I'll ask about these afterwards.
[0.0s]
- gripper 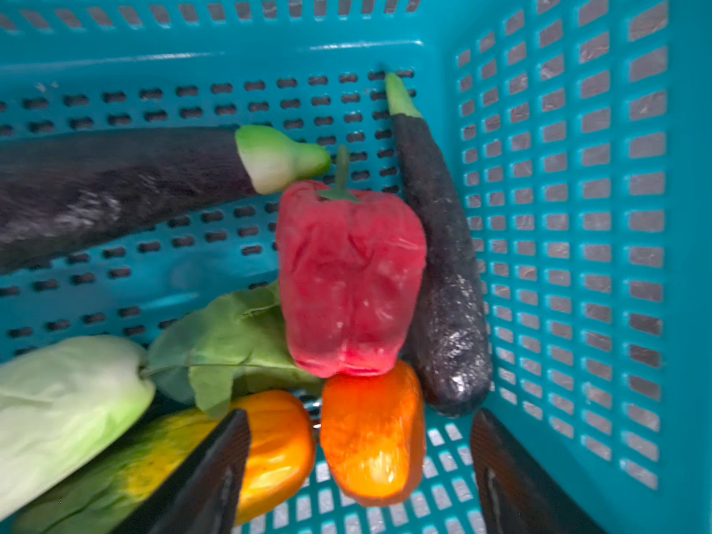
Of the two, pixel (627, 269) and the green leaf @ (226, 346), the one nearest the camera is pixel (627, 269).
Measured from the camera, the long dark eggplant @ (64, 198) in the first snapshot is 4.0 inches away.
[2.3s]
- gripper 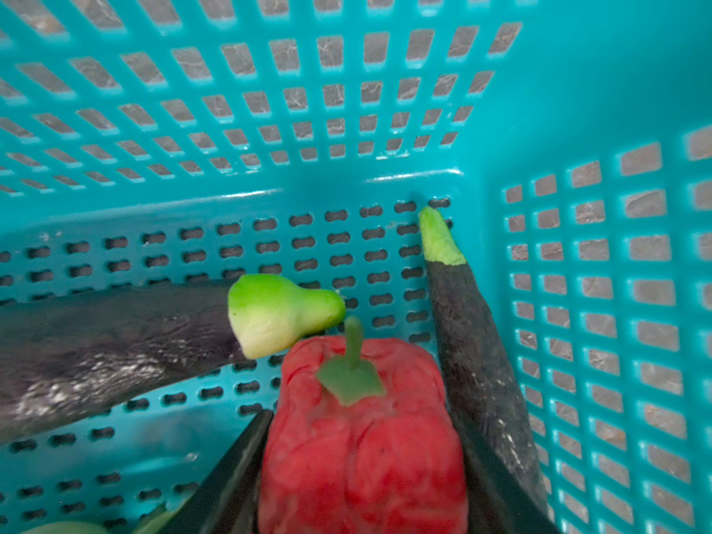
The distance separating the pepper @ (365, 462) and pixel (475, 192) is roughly 4.2 inches.
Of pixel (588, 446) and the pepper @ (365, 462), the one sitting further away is pixel (588, 446).
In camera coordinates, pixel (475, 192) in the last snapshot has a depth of 5.1 inches.
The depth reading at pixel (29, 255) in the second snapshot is 4.9 inches.
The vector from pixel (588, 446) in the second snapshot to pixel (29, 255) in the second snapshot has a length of 8.8 inches.
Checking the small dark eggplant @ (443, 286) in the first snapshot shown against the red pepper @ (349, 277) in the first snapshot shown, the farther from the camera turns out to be the small dark eggplant.
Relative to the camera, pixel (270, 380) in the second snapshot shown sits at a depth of 5.1 inches.
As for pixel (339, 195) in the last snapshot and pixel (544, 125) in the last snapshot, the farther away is pixel (339, 195) in the last snapshot.
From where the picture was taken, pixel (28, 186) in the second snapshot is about 4.2 inches away.
